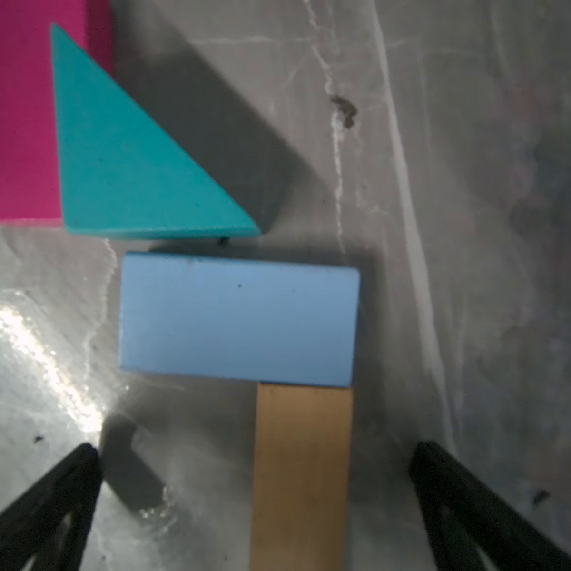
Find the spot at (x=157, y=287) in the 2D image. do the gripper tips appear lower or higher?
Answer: In the 2D image, the gripper tips appear lower than the spot at (x=157, y=287).
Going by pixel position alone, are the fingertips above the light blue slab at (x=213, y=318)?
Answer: No.
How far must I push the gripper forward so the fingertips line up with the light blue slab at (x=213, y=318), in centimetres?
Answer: 0.5cm more.
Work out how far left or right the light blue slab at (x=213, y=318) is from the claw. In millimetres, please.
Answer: About 12mm left, I think.
